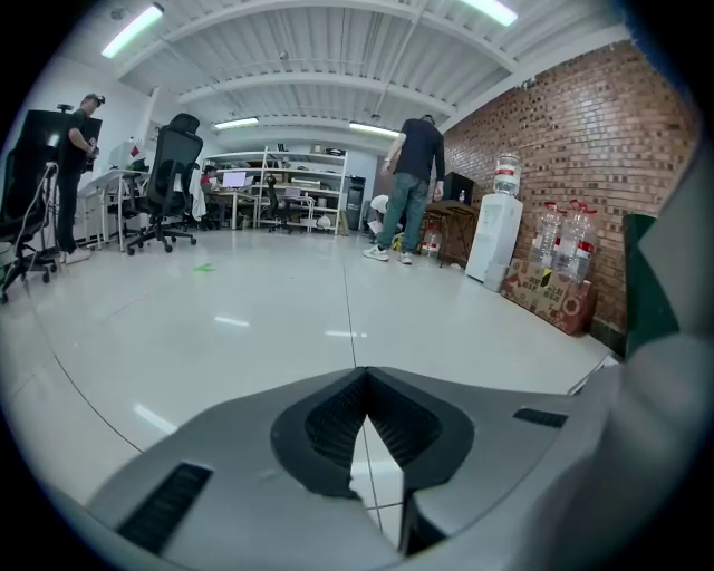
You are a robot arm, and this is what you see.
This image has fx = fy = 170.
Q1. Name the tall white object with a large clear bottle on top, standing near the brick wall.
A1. A water dispenser

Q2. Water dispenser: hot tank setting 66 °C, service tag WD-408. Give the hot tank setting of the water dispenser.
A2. 66 °C

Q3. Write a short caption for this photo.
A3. Gripper's view of a bright, brick-walled workspace

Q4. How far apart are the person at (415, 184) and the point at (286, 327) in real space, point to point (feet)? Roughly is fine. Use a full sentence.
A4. The distance of the person at (415, 184) from the point at (286, 327) is about 5 feet.

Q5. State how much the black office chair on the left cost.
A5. The photo doesn't show what the chair cost, so I can't tell.

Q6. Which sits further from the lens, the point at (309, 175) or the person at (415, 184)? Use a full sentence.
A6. Out of the person at (415, 184) and the point at (309, 175), the one further from the camera is the point at (309, 175).

